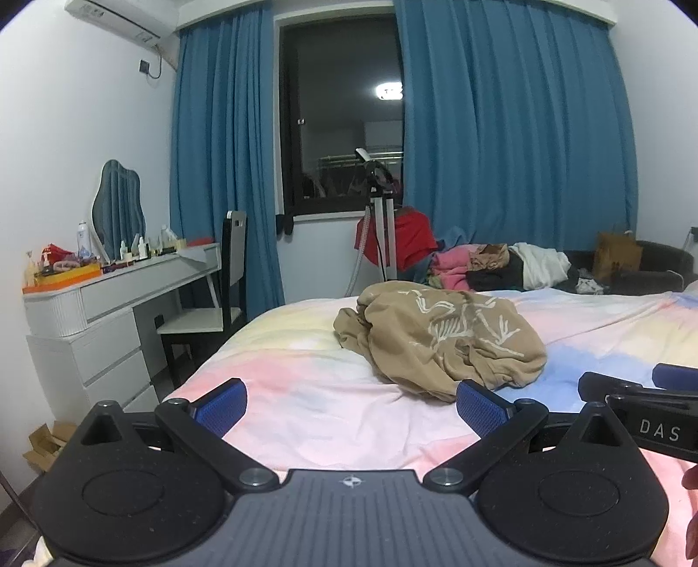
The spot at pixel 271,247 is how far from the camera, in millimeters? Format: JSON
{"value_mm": 1937}
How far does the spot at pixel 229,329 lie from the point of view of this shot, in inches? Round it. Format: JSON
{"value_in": 59}
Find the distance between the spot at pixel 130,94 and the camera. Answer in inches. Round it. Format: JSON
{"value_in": 51}
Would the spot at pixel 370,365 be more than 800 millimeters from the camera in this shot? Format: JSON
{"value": false}
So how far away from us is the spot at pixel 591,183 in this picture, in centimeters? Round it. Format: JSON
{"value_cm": 157}
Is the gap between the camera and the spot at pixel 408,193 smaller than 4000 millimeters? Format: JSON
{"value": true}
